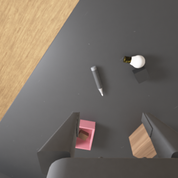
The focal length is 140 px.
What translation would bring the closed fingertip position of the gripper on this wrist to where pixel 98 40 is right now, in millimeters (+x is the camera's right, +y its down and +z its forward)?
(-5, -154, 160)

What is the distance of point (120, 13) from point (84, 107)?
0.879 ft

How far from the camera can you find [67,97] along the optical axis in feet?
1.35

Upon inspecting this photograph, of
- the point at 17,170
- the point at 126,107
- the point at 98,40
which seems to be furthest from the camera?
the point at 17,170

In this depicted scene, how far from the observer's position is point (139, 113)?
413 mm

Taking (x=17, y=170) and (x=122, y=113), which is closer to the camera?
(x=122, y=113)

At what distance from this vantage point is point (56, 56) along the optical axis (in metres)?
0.36

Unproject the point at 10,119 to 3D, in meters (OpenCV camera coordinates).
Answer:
(-0.263, 0.102, 0.465)

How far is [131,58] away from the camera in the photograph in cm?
32.6

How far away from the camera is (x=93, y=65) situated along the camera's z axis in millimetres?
362

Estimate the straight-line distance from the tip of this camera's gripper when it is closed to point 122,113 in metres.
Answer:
0.26

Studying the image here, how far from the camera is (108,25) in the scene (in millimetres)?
319

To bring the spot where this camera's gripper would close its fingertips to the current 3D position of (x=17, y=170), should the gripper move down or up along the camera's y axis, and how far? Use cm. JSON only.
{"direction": "down", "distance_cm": 30.4}

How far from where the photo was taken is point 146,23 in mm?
310

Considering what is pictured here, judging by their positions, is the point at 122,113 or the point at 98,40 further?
the point at 122,113

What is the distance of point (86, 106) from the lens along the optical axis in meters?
0.42

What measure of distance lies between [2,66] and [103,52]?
134.0cm

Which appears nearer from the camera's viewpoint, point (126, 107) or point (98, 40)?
point (98, 40)

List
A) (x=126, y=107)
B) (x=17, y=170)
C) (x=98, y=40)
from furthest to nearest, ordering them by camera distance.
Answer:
1. (x=17, y=170)
2. (x=126, y=107)
3. (x=98, y=40)

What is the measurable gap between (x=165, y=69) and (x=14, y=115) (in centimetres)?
47.4

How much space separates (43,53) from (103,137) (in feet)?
3.44

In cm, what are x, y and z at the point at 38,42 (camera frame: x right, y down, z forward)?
(-44.5, -41.0, 122.7)

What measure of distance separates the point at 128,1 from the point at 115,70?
0.16 m

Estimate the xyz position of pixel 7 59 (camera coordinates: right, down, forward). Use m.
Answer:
(-0.770, -0.279, 1.319)

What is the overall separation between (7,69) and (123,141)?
1.33m

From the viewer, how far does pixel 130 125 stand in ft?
1.42
